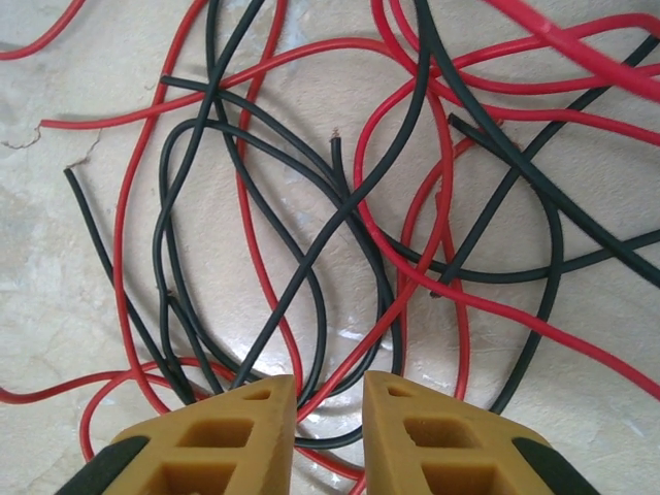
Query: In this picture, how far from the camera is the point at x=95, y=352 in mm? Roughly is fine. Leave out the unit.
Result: 175
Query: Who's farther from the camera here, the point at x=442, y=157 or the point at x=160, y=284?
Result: point at x=160, y=284
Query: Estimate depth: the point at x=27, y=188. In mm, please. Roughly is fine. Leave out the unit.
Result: 182
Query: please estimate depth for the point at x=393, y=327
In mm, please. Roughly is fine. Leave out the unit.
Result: 130
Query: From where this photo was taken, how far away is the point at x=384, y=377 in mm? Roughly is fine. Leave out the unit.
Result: 88
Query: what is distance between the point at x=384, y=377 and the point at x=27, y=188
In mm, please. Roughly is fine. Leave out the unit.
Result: 184
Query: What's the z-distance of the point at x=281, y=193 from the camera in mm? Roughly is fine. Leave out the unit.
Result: 145
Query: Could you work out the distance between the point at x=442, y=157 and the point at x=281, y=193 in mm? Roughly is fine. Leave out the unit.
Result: 57
